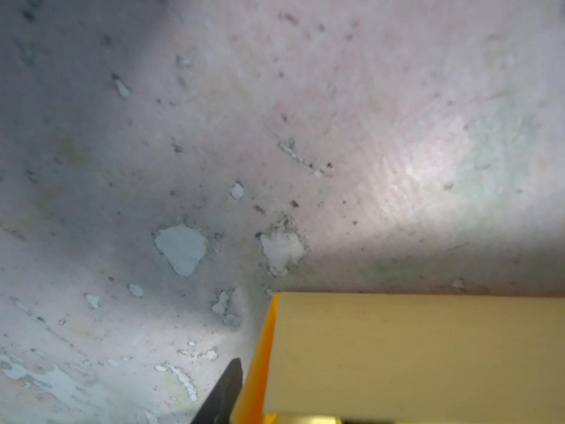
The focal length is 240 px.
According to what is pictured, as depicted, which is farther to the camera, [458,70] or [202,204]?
[202,204]

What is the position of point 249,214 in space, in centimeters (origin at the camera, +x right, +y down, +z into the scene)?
(-1.0, 0.1, 7.5)

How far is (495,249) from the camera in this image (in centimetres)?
7.3

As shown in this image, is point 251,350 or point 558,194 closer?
point 558,194

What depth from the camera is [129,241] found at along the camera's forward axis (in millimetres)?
85

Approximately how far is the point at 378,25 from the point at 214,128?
0.140 ft

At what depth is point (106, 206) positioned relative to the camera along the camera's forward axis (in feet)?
0.259

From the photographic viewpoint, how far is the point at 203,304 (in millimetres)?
97

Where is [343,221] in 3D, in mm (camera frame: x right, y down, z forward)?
(19, 3, 73)

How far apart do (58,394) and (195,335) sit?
13.1cm

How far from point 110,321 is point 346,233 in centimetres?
11.2

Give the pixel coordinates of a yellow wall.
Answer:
[436,352]

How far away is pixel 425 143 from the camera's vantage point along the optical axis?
0.061m

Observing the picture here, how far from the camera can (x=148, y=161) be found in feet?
0.231

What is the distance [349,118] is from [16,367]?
0.717 ft

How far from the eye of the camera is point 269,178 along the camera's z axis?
6.9 cm

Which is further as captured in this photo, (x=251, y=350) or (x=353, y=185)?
(x=251, y=350)

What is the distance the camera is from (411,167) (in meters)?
0.064
